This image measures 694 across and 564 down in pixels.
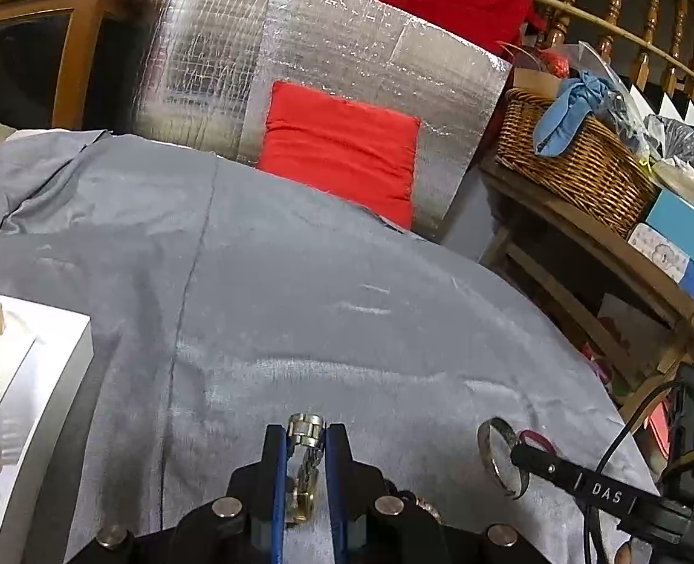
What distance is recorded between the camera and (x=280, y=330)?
1.199ft

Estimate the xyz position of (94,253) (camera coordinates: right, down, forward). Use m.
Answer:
(-0.296, -0.045, 0.365)

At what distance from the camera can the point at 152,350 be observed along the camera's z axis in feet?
0.89

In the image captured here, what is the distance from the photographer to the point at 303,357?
1.118 feet

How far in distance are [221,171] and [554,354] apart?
65.6 centimetres

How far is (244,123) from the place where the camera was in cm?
94.0

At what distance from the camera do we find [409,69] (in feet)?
3.02

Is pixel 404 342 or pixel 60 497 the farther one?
pixel 404 342

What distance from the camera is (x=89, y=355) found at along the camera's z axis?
0.23 m

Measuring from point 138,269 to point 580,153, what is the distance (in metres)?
0.88

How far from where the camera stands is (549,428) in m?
0.39

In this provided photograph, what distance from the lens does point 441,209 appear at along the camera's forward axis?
114.1 cm

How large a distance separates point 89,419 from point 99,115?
2.944 ft

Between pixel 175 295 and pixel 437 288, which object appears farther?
pixel 437 288

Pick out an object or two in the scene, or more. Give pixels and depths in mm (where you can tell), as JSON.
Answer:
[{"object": "grey cloth", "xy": [300, 300], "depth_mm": 428}, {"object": "gold-and-silver wristwatch", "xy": [303, 469]}, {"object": "thin metal bangle", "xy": [496, 457]}]

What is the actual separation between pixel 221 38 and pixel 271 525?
1062 mm

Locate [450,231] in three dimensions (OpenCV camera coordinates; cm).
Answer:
(35.8, -18.1, 124.1)

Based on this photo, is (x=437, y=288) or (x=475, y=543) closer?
(x=475, y=543)
